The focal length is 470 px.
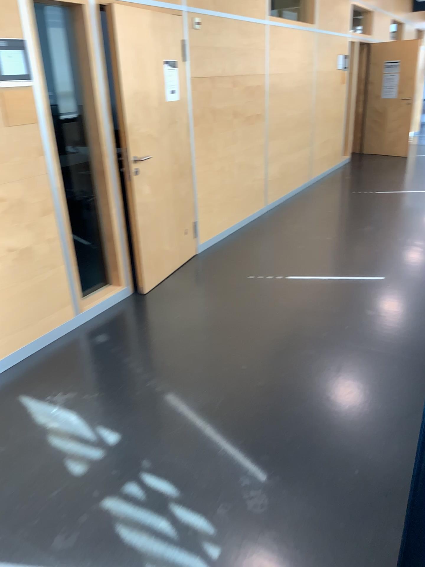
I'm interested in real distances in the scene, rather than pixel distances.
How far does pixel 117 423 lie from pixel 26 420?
1.53 feet

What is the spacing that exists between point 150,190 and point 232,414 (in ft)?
6.58

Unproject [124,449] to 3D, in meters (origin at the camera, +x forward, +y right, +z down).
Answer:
(2.16, -0.40, 0.79)

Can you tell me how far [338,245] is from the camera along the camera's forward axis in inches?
180

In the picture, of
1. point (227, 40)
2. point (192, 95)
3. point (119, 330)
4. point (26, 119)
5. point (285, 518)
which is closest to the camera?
point (285, 518)

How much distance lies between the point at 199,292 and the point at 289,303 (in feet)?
2.37

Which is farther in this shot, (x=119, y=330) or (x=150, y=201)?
(x=150, y=201)

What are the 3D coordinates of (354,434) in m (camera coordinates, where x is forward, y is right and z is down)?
(2.19, 0.66, 0.73)

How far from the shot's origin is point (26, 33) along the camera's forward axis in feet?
8.44

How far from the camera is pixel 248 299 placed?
356 cm

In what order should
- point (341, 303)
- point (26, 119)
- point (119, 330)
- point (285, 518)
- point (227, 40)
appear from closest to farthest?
point (285, 518) < point (26, 119) < point (119, 330) < point (341, 303) < point (227, 40)

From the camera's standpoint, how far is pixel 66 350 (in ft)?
9.88

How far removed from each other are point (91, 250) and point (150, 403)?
1434mm

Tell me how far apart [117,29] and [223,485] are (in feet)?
9.30

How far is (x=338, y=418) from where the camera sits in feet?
7.50

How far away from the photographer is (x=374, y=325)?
313cm

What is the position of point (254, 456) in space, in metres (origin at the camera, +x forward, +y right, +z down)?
(2.08, 0.19, 0.79)

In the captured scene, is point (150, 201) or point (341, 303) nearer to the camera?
point (341, 303)

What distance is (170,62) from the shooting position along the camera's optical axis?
12.3 ft

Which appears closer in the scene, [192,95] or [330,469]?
[330,469]

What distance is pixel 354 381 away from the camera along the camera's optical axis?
2.56 m

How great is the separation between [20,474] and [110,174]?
2083 mm

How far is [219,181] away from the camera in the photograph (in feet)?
15.6
